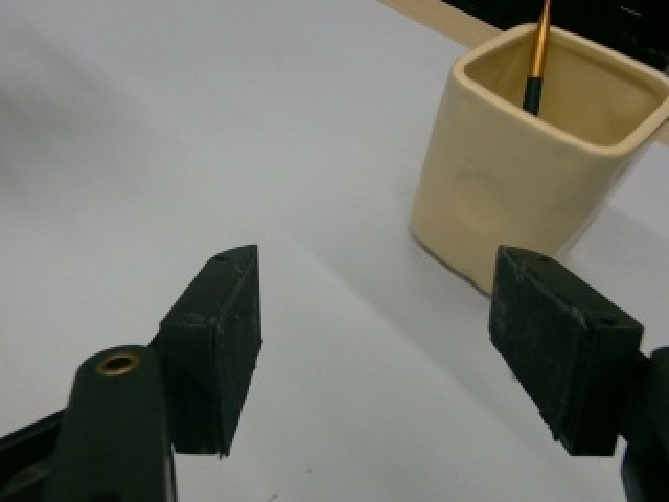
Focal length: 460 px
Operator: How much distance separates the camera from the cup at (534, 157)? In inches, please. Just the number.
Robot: 7.2
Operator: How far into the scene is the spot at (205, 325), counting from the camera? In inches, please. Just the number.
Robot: 2.7
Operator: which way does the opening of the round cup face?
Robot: The cup isn't round, it has a squarish rim, and its opening faces up.
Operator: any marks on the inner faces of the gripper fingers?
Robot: Yes, they have light scuffs and scratches.
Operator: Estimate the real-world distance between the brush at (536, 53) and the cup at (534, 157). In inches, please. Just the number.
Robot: 3.0
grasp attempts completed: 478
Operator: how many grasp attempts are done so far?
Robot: 478 grasp attempts
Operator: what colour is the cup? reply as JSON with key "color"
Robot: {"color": "cream"}
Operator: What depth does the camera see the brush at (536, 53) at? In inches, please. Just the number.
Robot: 8.8
